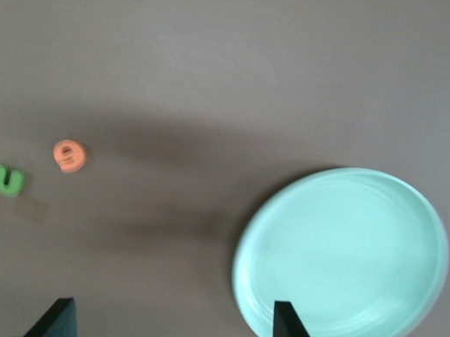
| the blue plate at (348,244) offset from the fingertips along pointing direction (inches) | 6.3 |
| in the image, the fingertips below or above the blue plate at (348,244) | below |
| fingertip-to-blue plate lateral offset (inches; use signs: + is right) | +6.2 |
